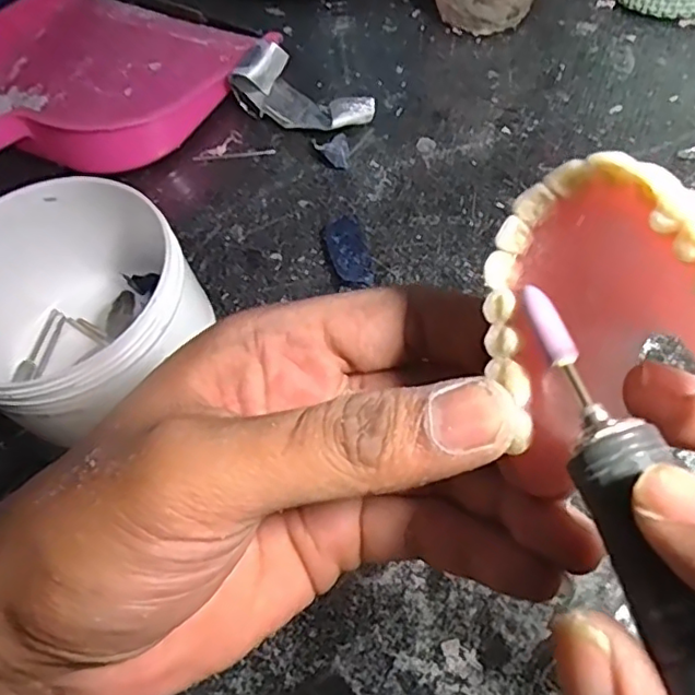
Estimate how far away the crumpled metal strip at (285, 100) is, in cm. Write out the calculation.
Edge pixels: (247, 51), (370, 122)
Physical size ≈ 7.5 cm
Size in pixels = √((370 - 247)² + (122 - 51)²) = 142 px
Focal length ≈ 650 px
Distance = focal length · physical size / size in pixels = 650 · 7.5 / 142 = 34.3 cm
